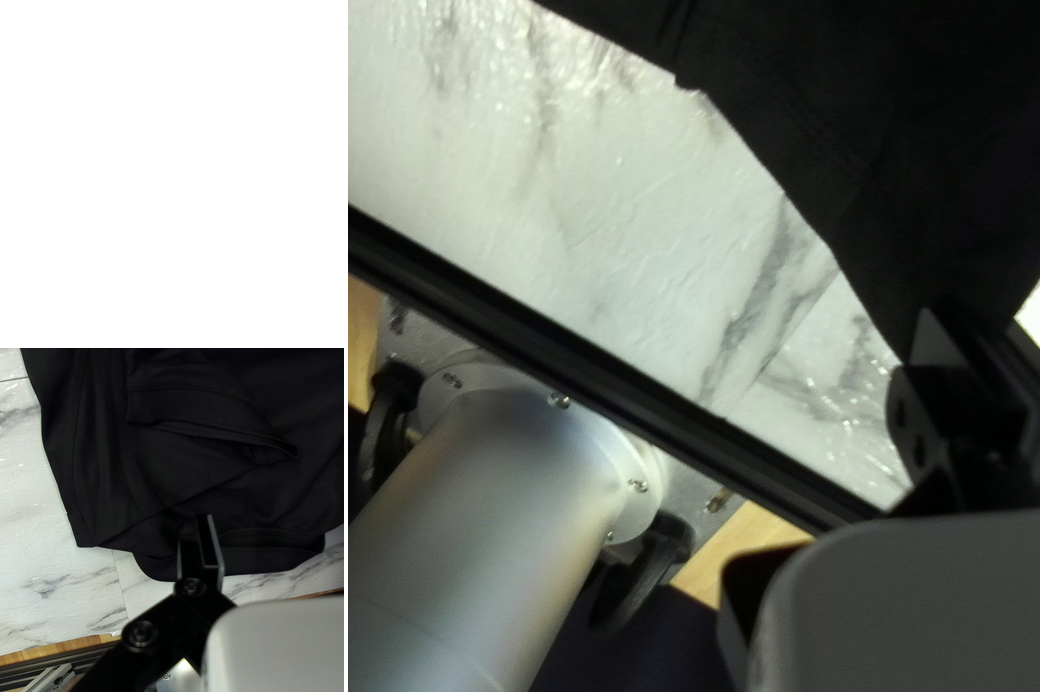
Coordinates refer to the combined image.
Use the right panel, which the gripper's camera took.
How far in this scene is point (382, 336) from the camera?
335 millimetres

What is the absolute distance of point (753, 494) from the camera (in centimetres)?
29.3

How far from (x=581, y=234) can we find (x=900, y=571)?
200 millimetres

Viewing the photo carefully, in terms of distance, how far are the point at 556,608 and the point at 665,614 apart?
349mm

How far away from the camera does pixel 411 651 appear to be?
0.759ft

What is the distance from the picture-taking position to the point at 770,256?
23.1 cm

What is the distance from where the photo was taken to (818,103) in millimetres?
172

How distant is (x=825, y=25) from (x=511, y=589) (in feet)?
0.698

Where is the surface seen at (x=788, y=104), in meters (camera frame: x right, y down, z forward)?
(0.023, -0.059, 0.177)

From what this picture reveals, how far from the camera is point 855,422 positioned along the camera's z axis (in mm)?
265

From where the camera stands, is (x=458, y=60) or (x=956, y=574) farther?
(x=458, y=60)

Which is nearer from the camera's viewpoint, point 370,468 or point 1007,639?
point 1007,639

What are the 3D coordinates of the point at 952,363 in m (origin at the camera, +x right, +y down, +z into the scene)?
(0.048, 0.003, 0.135)

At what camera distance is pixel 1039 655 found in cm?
6.3

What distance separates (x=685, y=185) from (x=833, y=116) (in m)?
0.065

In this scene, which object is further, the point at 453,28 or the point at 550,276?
the point at 550,276

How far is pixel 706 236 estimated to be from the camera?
0.235 m
